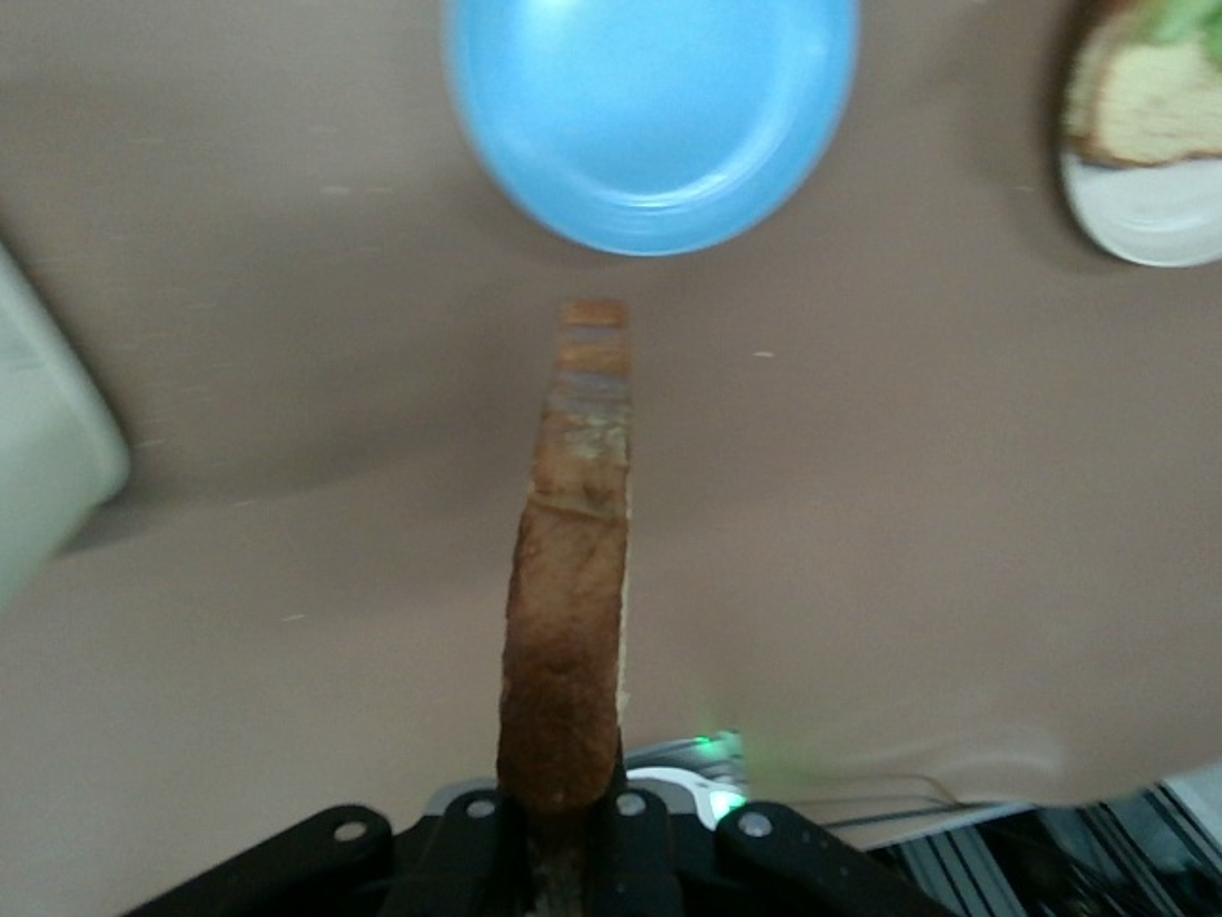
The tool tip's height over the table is thirty-two centimetres.
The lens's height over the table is forty-three centimetres.
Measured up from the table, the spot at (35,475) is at nine centimetres.
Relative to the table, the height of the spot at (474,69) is two centimetres.
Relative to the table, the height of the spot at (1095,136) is four centimetres.
